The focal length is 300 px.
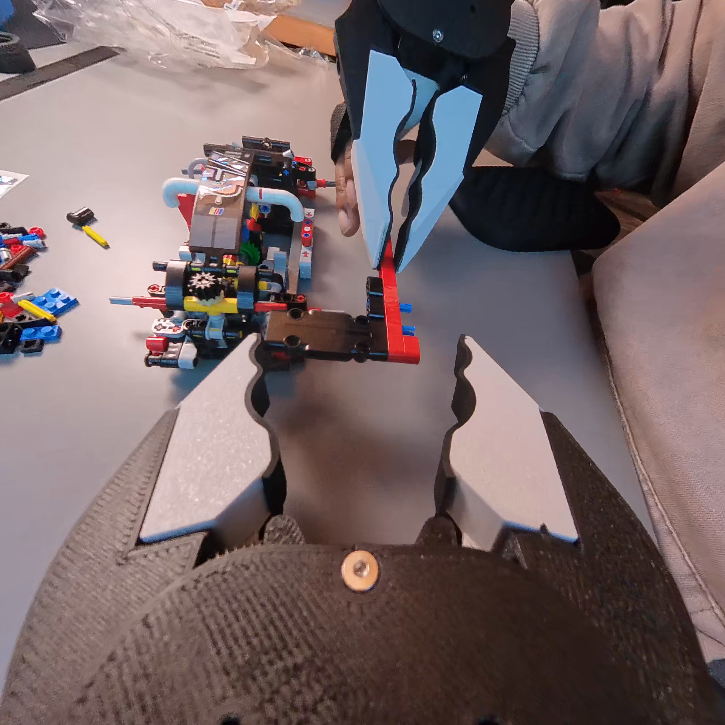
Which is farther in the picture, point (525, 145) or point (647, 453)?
point (525, 145)

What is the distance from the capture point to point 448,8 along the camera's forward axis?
0.491 ft

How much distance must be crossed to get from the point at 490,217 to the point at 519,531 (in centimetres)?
29.3

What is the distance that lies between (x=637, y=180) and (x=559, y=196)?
0.075m

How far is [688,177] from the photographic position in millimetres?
263

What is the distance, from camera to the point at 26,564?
0.398 feet

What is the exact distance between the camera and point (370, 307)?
0.158 m

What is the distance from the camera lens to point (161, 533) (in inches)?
2.31

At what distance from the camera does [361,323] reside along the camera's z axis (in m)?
0.150

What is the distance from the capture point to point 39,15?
334 millimetres

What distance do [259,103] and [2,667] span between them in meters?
0.511

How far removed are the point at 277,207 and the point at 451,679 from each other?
27.4 centimetres

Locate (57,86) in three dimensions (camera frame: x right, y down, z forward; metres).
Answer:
(-0.330, -0.299, 0.329)

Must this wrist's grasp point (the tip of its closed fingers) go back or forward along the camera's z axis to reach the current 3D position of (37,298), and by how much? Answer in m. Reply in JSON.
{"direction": "forward", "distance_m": 0.029}

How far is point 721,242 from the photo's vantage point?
0.547 feet

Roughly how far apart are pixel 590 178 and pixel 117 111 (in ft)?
1.687

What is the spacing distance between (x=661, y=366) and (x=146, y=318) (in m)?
0.310

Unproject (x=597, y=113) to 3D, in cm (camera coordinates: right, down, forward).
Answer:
(20.4, -21.6, 26.5)

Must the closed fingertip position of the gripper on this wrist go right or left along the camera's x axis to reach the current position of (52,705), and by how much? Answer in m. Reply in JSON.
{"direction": "left", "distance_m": 0.041}

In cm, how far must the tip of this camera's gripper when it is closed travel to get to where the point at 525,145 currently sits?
26.8

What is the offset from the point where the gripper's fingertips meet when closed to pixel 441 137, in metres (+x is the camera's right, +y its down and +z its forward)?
(0.043, -0.107, 0.011)

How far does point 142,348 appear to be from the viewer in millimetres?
179

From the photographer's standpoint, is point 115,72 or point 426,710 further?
point 115,72

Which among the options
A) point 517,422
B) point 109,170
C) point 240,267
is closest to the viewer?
point 517,422

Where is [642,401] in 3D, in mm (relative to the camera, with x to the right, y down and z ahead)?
(167, 23, 181)

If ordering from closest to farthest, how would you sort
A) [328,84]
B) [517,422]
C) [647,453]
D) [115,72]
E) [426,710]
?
[426,710], [517,422], [647,453], [115,72], [328,84]
